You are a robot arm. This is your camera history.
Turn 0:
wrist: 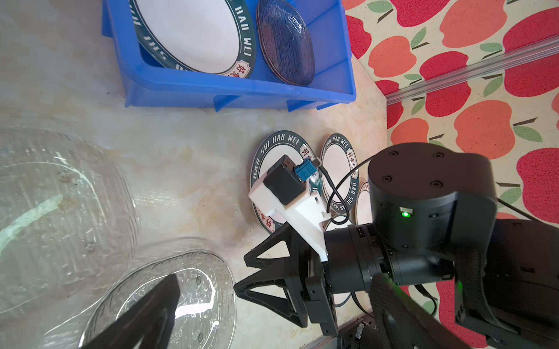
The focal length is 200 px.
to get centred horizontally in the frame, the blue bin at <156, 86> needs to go right.
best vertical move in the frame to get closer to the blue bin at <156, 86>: up
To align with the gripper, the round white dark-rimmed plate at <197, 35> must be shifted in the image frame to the right.
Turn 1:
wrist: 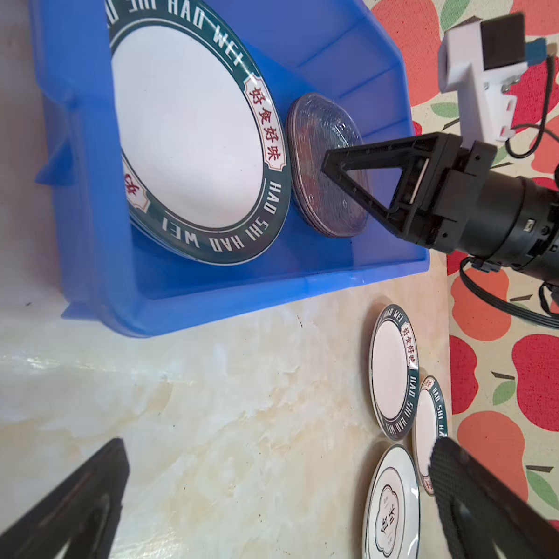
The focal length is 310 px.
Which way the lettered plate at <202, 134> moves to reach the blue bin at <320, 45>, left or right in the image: right.
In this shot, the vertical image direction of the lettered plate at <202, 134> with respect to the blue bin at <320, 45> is down.
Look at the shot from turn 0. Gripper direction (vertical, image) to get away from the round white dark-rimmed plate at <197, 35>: down.
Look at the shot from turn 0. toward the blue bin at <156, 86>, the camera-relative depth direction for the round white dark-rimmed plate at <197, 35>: closer
